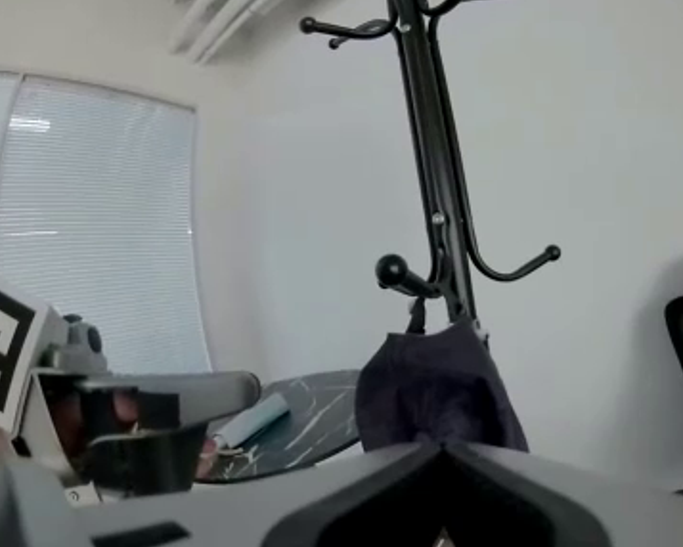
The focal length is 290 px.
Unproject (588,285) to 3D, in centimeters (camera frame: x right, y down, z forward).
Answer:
(68.7, 2.4, 61.7)

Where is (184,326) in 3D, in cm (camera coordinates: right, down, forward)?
(-88.3, 27.3, 161.2)

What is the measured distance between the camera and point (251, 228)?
168.4 cm

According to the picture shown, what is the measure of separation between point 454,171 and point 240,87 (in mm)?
2196

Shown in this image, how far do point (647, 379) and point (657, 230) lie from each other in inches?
17.50

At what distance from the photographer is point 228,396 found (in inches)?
6.44

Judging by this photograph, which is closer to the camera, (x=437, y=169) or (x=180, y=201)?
(x=437, y=169)

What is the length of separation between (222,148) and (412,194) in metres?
1.421

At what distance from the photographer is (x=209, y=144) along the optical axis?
183.6 cm

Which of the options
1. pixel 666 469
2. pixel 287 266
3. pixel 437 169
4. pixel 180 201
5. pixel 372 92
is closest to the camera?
pixel 437 169

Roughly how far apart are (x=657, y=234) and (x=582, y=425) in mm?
634

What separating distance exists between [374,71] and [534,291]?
1.142 metres

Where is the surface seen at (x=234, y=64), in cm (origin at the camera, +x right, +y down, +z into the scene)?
(-87.0, -151.3, 196.9)

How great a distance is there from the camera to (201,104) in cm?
182.9

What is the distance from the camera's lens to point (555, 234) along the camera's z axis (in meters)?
0.682

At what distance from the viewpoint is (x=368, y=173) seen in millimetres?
1166

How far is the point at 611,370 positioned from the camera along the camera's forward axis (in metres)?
0.557

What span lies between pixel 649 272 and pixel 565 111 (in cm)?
55.4

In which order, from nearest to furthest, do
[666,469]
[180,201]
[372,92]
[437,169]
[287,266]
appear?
[437,169]
[666,469]
[372,92]
[287,266]
[180,201]

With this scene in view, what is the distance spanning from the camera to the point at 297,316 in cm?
144.2

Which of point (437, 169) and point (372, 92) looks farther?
point (372, 92)

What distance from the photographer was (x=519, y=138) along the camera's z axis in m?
0.750

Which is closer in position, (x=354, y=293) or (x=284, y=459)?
(x=284, y=459)
